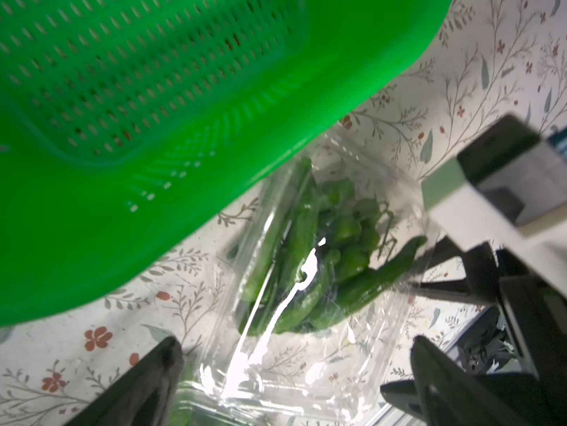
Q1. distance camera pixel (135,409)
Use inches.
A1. 2.9 inches.

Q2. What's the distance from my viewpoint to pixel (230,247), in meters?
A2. 0.193 meters.

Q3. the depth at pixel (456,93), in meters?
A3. 0.249 meters.

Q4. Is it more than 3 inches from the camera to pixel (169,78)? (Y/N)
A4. Y.

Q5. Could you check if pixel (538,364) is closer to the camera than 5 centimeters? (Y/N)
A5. N.

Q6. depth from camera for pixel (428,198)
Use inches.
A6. 4.2 inches.

